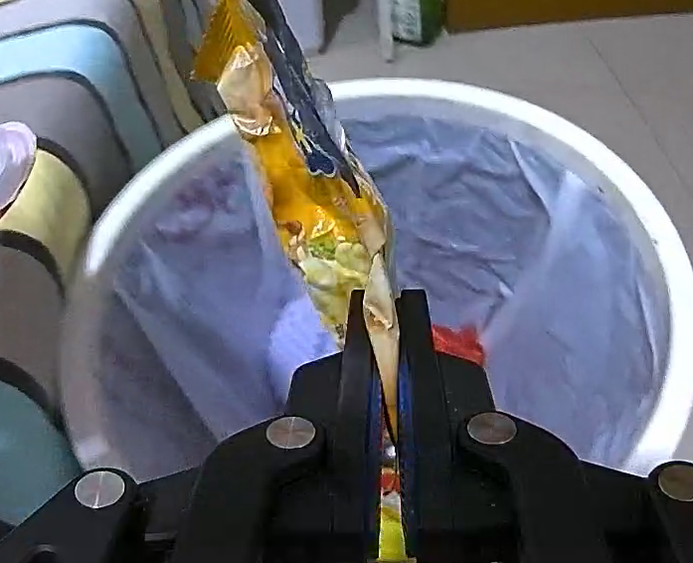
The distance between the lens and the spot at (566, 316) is 27.8 centimeters.
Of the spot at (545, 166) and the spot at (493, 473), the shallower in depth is the spot at (493, 473).
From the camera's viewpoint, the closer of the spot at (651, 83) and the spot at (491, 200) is the spot at (491, 200).
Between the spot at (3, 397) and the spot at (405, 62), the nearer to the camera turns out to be the spot at (3, 397).
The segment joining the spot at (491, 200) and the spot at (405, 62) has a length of 86.3 centimeters.
